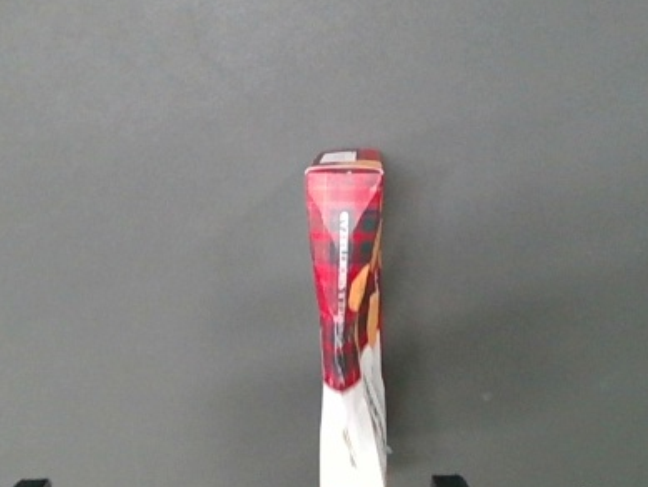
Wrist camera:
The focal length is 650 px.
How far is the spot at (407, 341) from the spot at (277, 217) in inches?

5.0

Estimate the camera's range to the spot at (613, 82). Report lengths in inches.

16.8

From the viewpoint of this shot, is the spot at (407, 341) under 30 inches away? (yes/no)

Yes.

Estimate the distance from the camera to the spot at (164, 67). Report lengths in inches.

16.8

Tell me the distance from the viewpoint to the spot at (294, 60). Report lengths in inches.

16.8

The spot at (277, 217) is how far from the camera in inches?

17.6

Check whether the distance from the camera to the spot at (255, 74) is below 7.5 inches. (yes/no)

No.

